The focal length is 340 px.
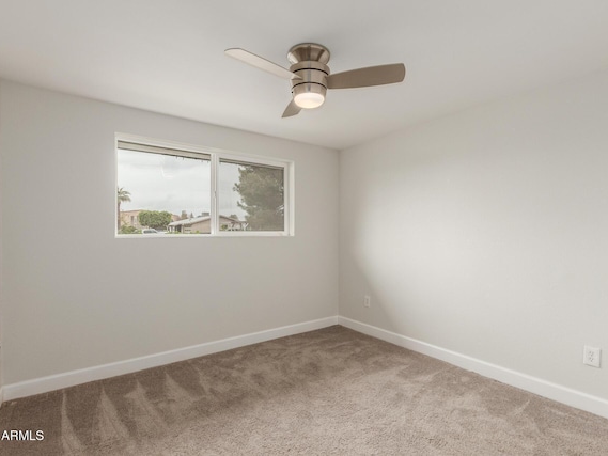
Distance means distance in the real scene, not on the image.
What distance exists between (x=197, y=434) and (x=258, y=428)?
350mm

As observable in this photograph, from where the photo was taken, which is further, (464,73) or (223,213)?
(223,213)

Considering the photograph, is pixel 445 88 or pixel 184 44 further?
pixel 445 88

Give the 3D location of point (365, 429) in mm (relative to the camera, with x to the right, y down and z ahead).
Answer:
(368, 1197, 1996)

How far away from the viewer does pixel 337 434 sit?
1.96 meters

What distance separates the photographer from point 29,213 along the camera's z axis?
244 cm

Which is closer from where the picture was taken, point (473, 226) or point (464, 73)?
point (464, 73)

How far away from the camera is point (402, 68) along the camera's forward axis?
66.0 inches

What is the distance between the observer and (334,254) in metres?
4.20

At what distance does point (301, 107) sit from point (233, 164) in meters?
1.69

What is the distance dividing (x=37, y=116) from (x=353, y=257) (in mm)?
3159

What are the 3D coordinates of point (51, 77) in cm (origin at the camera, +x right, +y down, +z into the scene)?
(-169, -101, 230)

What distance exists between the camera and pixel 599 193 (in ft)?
7.01

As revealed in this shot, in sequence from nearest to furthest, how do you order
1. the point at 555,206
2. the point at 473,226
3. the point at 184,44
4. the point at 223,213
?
the point at 184,44, the point at 555,206, the point at 473,226, the point at 223,213

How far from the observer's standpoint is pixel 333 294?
4205 millimetres

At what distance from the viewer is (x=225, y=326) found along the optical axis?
334 cm

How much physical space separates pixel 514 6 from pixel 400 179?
1.96 meters

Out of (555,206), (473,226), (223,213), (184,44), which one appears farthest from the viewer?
(223,213)

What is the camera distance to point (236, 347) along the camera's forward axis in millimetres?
3378

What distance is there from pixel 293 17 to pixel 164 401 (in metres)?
2.50

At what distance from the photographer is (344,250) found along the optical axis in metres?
4.13

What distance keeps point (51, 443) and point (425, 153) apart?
3.44 metres

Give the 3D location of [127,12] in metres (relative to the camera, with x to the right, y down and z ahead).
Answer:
(-0.84, -1.03, 1.62)
